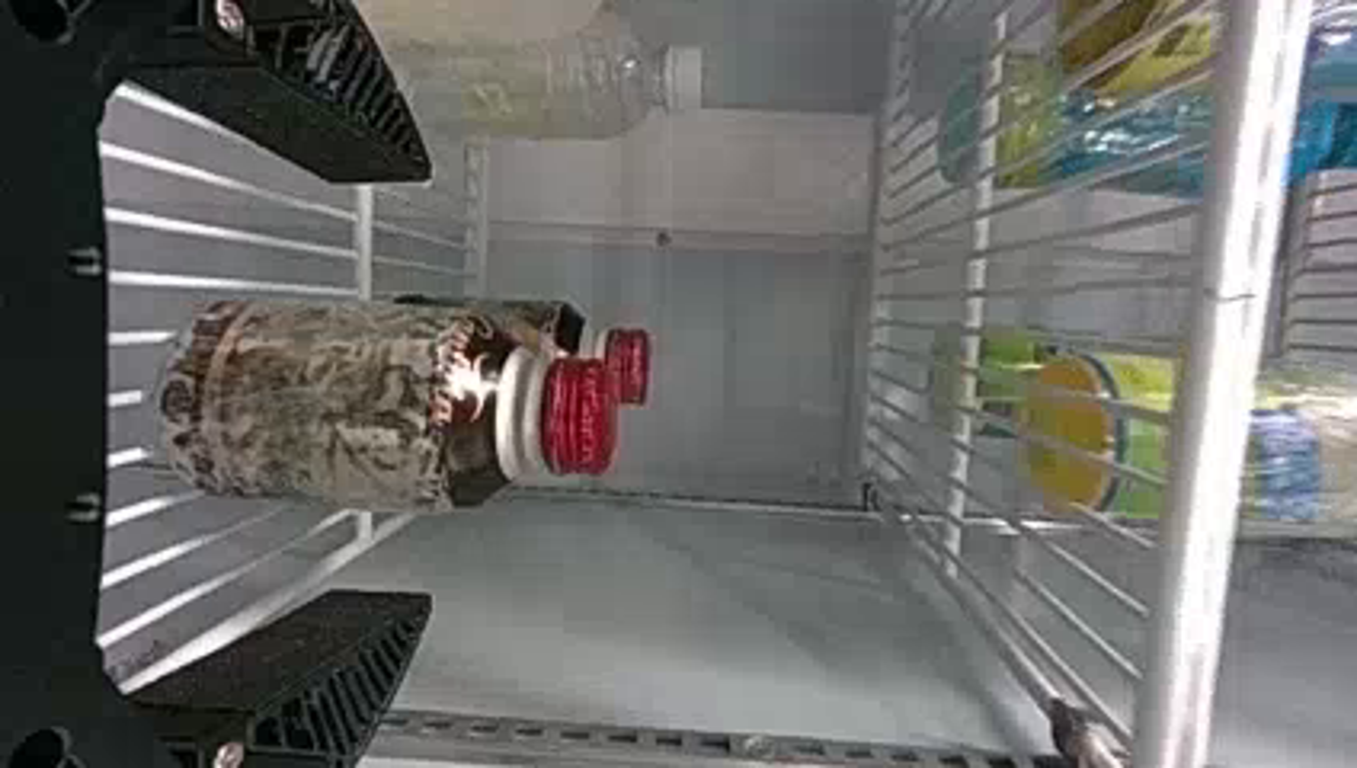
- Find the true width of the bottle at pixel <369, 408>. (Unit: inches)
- about 2.4 in
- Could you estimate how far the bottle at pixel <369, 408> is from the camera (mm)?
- about 198 mm
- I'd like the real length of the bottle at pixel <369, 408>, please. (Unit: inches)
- about 5.2 in
